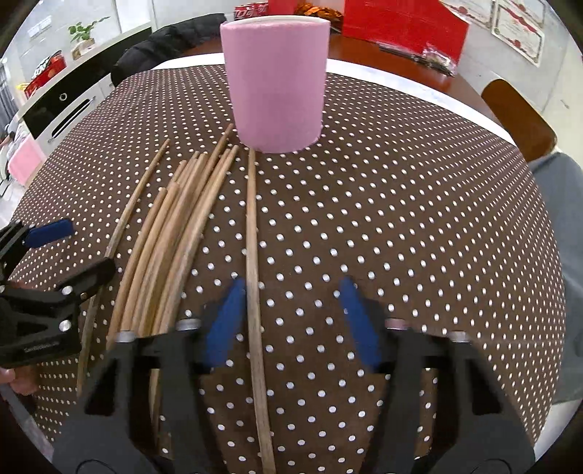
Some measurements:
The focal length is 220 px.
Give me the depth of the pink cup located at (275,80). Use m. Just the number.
0.141
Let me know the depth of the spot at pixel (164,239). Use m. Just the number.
0.143
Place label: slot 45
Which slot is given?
The slot given is 45.
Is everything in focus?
No, the gripper fingers at the bottom are blurry while the table is fairly sharp.
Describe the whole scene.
A table with a brown, white-dotted cover holds several thin wooden sticks and a pink cup. Dark, blurry gripper fingers reach in from the bottom, and another black mechanical part is at the left. Chairs and other household items are visible in the background.
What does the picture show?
It shows thin wooden sticks and a pink cup on a dotted brown tablecloth, with gripper fingers in the foreground.
